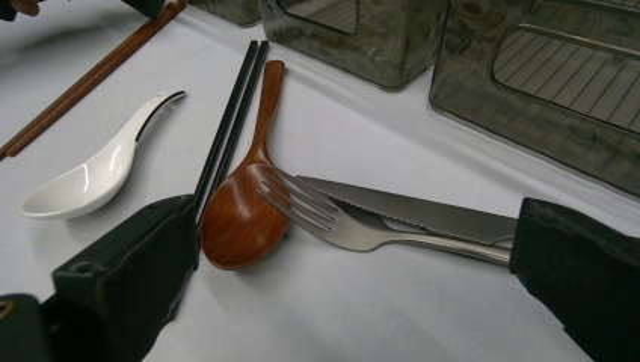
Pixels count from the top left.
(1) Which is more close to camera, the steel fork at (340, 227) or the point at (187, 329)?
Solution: The nearer one is the point at (187, 329).
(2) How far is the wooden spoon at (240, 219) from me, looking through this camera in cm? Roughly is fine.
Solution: I'd say 15 centimeters.
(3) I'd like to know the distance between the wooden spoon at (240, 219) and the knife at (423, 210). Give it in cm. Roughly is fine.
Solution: 9 centimeters or so.
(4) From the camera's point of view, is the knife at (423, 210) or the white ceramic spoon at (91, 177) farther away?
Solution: The white ceramic spoon is the more distant one.
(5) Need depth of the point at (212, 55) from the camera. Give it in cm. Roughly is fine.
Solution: Approximately 29 centimeters.
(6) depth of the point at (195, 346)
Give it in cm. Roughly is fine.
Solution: It's roughly 13 centimeters from the lens.
